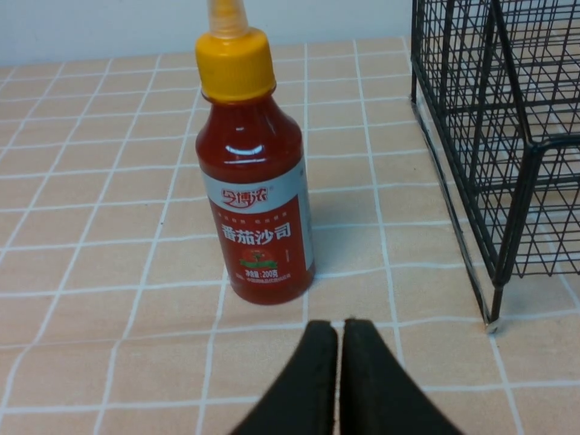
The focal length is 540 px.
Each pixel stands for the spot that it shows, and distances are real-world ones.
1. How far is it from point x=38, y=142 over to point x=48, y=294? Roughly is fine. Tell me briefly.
Best guess: 18 centimetres.
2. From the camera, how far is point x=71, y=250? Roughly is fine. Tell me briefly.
36 centimetres, roughly.
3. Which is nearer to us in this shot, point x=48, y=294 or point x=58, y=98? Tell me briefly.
I'd say point x=48, y=294.
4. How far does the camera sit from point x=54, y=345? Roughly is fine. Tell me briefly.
Its depth is about 30 centimetres.
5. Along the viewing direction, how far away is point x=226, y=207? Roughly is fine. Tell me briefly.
Maybe 27 centimetres.
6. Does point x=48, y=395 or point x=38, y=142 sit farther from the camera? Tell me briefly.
That would be point x=38, y=142.
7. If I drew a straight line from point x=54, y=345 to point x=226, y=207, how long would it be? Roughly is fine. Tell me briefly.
About 13 centimetres, straight-line.
